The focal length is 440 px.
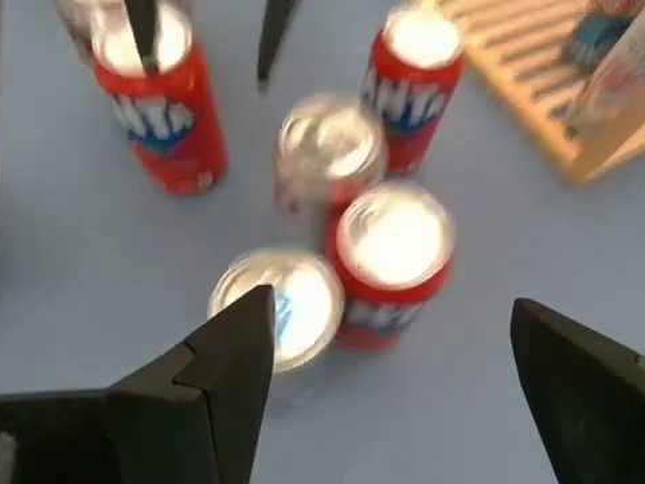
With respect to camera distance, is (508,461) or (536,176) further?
(536,176)

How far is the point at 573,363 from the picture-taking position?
8.3 centimetres

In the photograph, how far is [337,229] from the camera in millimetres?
212

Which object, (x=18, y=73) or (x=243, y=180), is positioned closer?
(x=243, y=180)

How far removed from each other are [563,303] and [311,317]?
0.825ft

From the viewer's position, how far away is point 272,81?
409 mm

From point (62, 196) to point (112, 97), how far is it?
0.379ft

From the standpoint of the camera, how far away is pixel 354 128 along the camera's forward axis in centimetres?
23.5

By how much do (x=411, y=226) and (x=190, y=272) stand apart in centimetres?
18.0

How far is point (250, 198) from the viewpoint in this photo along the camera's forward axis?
1.154 ft

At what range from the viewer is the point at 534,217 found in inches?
14.20

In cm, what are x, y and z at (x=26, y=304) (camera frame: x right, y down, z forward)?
(-19.4, 4.1, 30.7)

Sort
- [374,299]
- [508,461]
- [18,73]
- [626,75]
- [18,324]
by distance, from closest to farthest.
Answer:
1. [374,299]
2. [508,461]
3. [18,324]
4. [626,75]
5. [18,73]

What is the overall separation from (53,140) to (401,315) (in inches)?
12.30

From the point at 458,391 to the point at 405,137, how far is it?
0.602 ft

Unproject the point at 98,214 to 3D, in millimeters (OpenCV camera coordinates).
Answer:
(-164, -20, 339)

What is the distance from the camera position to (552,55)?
450mm

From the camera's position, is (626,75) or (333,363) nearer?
(333,363)

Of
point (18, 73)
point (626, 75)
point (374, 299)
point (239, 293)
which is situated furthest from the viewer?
point (18, 73)

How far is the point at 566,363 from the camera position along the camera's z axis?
0.085 metres

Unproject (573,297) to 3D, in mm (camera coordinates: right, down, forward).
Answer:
(197, 44, 328)

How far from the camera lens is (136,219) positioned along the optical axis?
1.109 ft

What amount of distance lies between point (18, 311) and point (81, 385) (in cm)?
6.8
